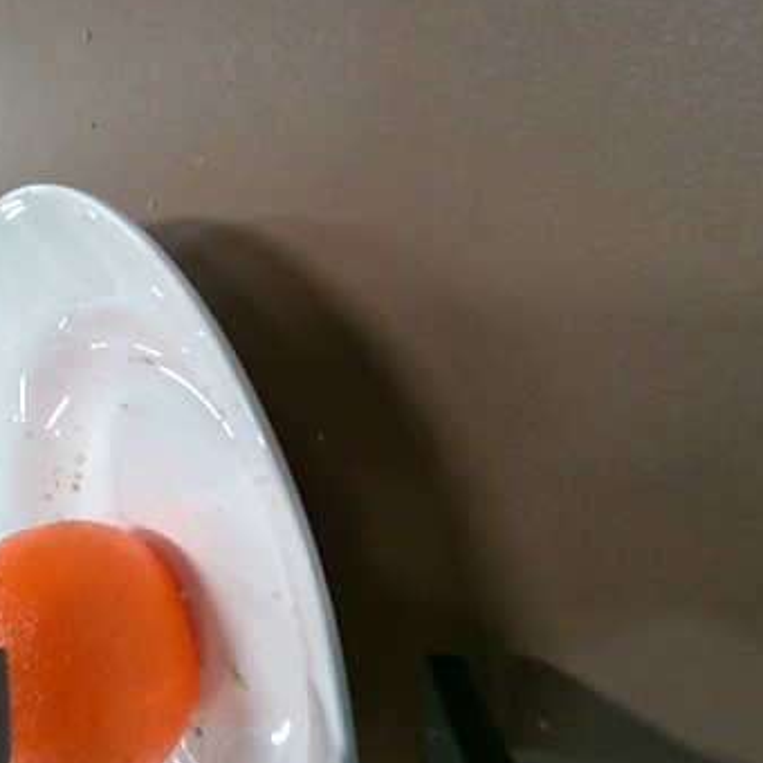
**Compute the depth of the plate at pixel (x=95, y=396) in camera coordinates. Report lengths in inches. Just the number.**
10.2

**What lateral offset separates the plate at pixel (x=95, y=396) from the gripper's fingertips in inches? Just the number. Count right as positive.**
-1.7

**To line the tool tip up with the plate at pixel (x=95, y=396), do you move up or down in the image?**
up

